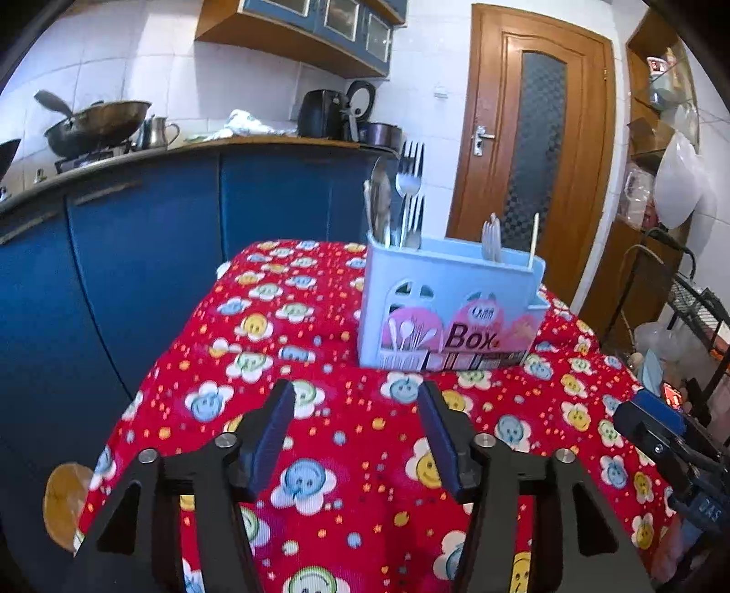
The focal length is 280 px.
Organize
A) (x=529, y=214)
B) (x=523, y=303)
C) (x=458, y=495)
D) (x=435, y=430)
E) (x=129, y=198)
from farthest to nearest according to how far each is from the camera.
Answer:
1. (x=529, y=214)
2. (x=129, y=198)
3. (x=523, y=303)
4. (x=435, y=430)
5. (x=458, y=495)

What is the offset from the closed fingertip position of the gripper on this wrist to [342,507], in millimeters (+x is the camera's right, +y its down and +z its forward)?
(-10, 82, 8)

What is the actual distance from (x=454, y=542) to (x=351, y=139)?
4.377ft

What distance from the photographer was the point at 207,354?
0.236m

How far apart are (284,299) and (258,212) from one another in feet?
1.661

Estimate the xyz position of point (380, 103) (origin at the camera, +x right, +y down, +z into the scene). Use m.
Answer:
(0.134, -1.280, 1.374)

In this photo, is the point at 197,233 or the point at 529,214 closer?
the point at 197,233

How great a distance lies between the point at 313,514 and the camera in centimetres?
13.3

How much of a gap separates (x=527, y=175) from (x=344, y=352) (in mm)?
1484

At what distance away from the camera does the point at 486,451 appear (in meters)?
0.069

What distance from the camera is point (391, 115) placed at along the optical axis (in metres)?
1.385

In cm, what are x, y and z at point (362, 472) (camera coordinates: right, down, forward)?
(0.3, 10.3, 16.1)

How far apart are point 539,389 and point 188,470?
28.7 cm

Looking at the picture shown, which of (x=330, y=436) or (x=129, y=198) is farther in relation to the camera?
(x=129, y=198)

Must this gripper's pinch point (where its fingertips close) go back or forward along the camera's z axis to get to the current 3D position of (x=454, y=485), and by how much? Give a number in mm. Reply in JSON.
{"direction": "back", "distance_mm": 66}

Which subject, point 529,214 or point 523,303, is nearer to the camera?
point 523,303

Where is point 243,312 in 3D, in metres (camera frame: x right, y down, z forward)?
(-0.128, -0.001, 0.297)

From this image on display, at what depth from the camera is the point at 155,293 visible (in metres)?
0.522

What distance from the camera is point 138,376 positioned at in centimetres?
52.7

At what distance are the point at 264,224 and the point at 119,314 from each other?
473 millimetres

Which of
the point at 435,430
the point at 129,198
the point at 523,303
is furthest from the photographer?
the point at 129,198

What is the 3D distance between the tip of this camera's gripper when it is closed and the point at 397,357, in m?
0.120

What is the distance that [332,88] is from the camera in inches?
51.27

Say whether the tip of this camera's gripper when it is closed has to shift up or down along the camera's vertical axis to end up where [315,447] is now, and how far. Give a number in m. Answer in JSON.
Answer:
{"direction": "down", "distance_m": 0.056}

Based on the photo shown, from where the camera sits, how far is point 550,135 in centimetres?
99.8

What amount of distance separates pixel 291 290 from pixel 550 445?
1.082ft

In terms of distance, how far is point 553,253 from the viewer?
1.273 metres
